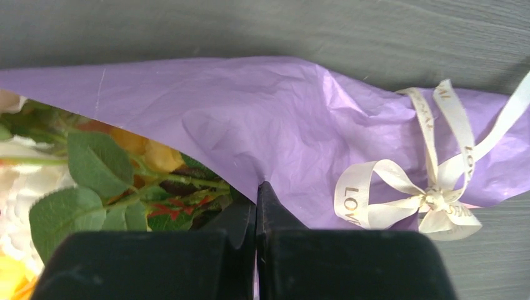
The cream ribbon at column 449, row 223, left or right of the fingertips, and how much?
right 15.9 cm
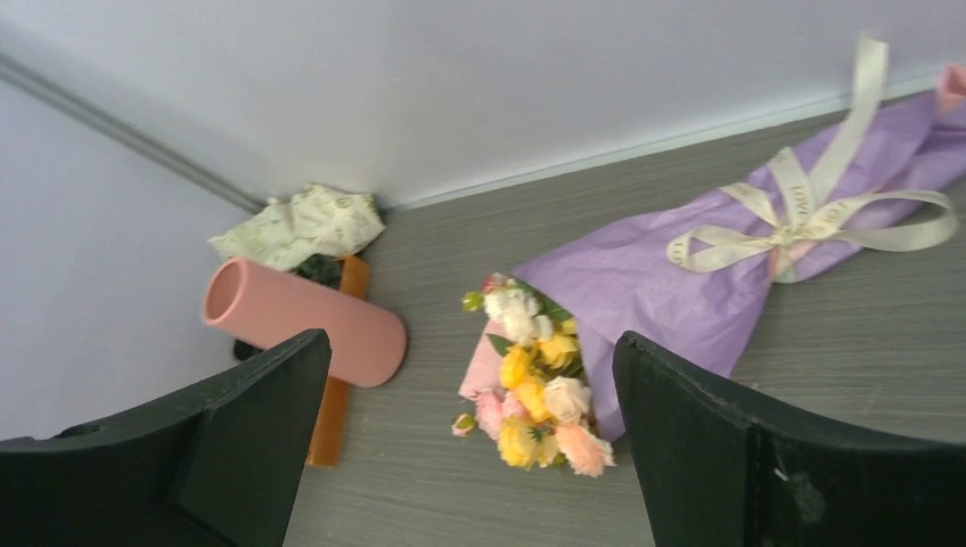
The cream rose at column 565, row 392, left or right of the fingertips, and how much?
right 8.7 cm
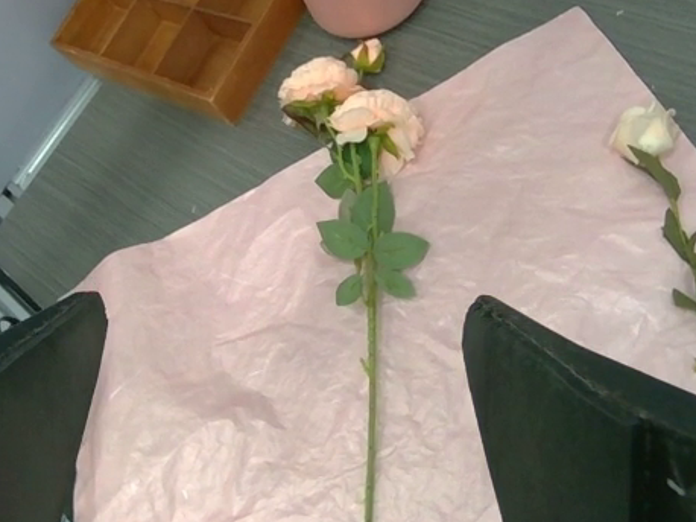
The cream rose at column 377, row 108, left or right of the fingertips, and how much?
right 7.4 cm
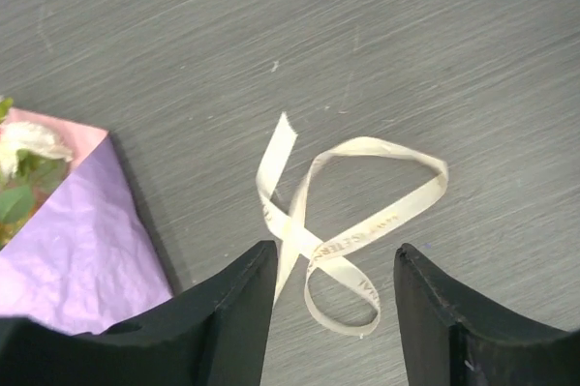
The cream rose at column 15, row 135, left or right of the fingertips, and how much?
left 31.0 cm
